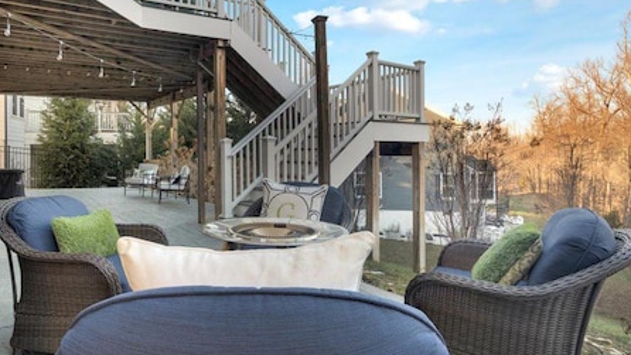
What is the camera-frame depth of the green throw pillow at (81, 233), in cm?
247.1
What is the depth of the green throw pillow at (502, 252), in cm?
197.0
